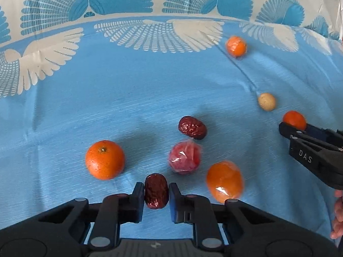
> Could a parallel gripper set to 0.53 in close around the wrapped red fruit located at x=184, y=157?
No
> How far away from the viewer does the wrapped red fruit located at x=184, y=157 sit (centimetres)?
17.3
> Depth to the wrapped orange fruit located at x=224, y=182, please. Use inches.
6.2
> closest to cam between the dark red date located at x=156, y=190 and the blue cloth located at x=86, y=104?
dark red date
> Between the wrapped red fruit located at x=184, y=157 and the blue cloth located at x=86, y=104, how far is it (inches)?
5.5
